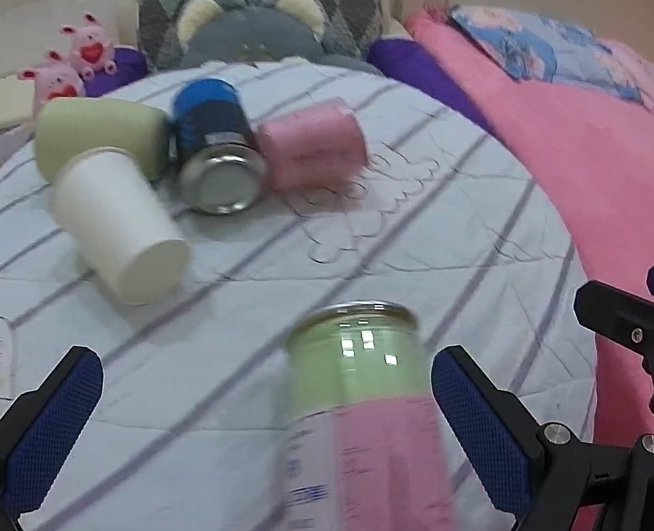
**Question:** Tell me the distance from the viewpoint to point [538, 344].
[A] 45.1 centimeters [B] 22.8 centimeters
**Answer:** [B] 22.8 centimeters

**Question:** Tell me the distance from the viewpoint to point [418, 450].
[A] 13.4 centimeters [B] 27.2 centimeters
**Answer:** [A] 13.4 centimeters

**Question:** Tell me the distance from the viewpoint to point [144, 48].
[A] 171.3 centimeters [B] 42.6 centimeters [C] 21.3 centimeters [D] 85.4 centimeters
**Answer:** [D] 85.4 centimeters

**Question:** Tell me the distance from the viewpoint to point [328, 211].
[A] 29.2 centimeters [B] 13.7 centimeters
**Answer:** [A] 29.2 centimeters

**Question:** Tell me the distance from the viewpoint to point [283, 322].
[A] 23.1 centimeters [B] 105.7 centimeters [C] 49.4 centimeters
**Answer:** [A] 23.1 centimeters

